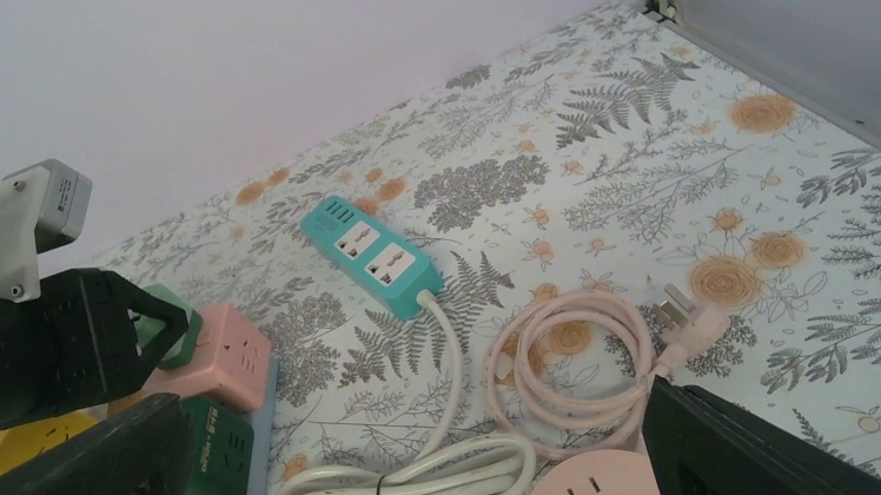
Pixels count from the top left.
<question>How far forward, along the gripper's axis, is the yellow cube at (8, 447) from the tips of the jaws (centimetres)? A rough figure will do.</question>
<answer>about 17 cm</answer>
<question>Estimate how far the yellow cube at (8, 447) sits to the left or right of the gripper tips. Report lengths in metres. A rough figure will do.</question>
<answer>left 0.29 m</answer>
